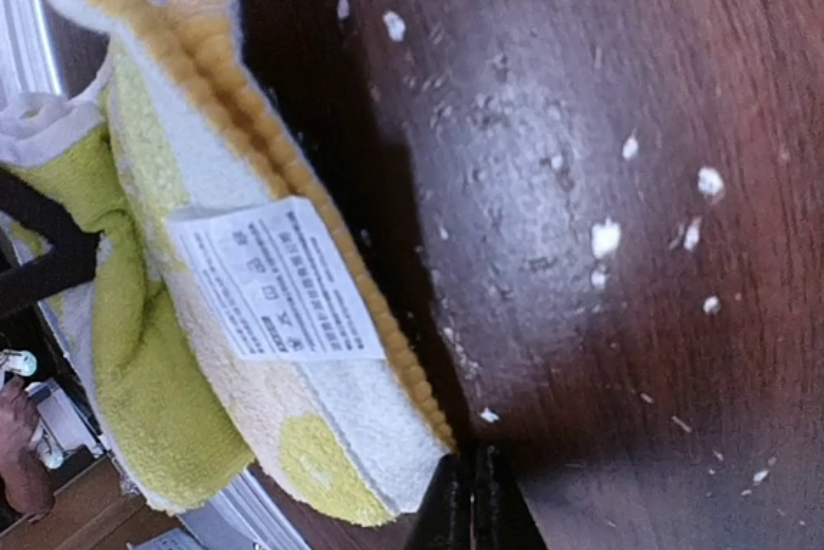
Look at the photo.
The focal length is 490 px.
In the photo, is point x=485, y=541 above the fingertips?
No
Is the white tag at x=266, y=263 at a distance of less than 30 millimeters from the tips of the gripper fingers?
No
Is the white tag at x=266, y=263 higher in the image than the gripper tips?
Yes
